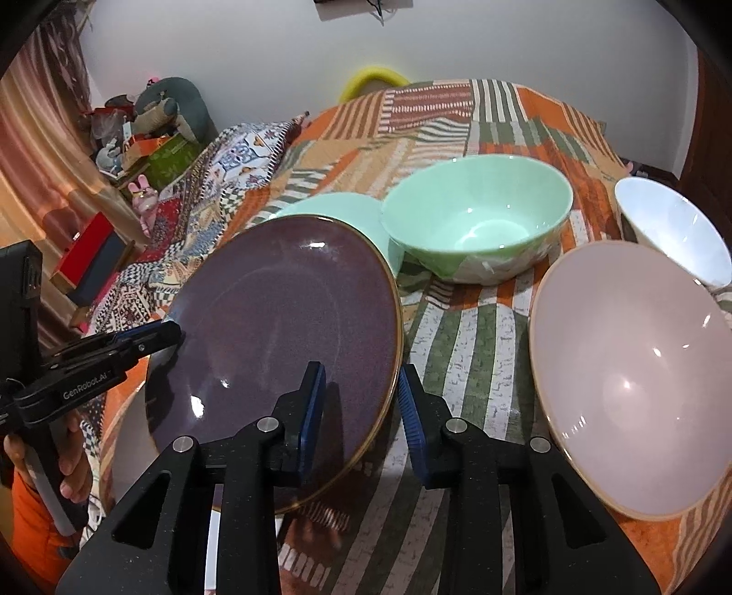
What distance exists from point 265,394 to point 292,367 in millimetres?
22

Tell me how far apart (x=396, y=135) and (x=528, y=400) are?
1.510 feet

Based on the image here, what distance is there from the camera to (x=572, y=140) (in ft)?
0.980

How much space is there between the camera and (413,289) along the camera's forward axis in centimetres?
20.2

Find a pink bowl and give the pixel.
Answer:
(640, 366)

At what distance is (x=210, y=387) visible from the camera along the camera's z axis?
15.7cm

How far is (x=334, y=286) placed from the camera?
0.158m

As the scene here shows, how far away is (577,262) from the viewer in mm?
120

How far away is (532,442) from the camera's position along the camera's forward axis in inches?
2.47

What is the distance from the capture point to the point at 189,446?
62 millimetres

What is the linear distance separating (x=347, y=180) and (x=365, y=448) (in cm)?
31.7

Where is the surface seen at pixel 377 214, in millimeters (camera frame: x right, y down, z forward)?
(18, -84, 257)

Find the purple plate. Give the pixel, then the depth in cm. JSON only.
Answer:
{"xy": [278, 329], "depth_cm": 16.4}

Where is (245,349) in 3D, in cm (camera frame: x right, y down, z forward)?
(-7.0, 2.8, 16.5)

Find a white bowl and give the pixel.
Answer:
(676, 229)

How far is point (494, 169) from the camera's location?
20.3 centimetres

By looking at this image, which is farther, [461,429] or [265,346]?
[265,346]

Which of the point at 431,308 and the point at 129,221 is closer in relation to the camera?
the point at 431,308

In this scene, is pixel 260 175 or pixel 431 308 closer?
pixel 431 308

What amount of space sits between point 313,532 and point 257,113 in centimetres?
162.0

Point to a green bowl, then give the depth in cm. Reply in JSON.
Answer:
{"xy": [481, 214], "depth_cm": 21.9}
